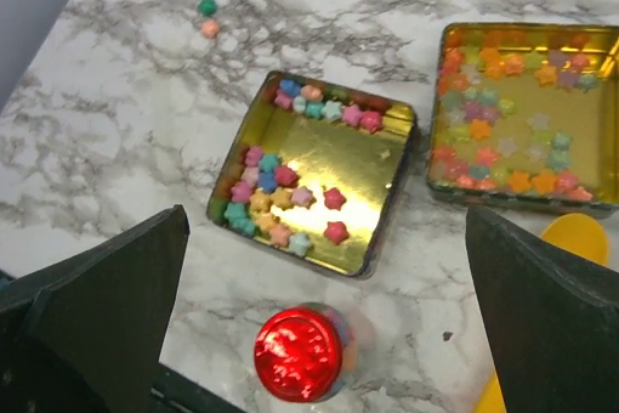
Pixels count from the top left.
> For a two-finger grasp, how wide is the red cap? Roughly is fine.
6 cm or so.
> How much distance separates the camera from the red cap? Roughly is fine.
That's 33 cm.
